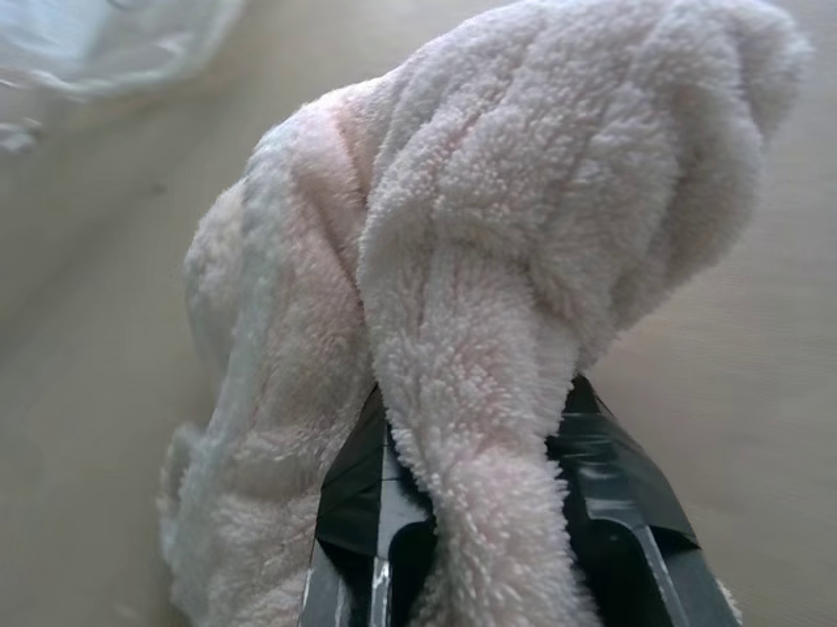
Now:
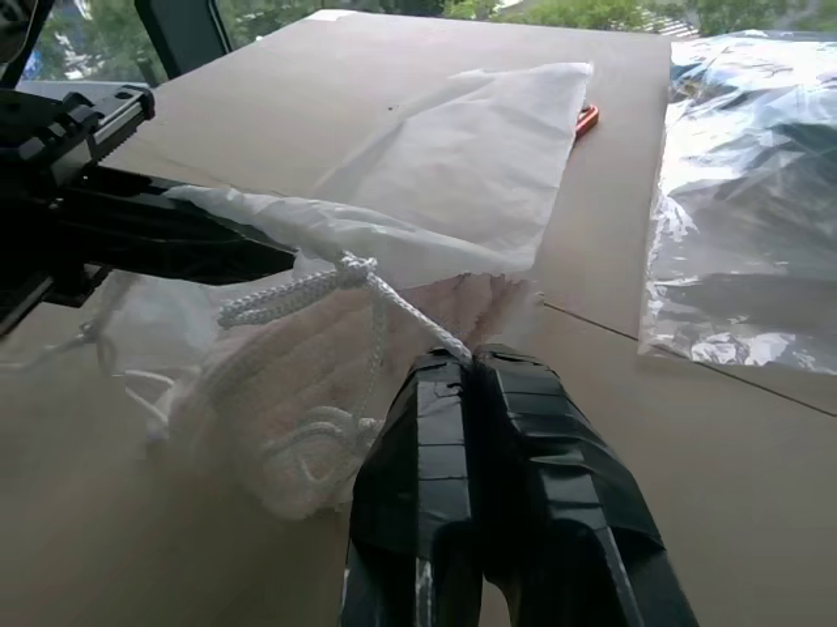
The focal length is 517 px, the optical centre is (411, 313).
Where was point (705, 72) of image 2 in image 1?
out of view
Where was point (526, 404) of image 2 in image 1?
on the gripper
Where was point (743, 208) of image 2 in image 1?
out of view
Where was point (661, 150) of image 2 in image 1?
out of view
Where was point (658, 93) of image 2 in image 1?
out of view
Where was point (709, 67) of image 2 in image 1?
out of view
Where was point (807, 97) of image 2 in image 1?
out of view
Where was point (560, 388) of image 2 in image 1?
on the gripper
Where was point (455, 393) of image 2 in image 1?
on the gripper
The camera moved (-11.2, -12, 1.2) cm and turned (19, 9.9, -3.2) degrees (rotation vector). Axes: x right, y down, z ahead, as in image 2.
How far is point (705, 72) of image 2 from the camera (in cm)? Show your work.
Same point in image 1: out of view, so can't triangulate
Estimated depth ~ 35.7 cm
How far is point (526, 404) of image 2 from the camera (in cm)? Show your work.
Same point in image 1: it moves with the camera, so can't triangulate
Estimated depth ~ 6.8 cm
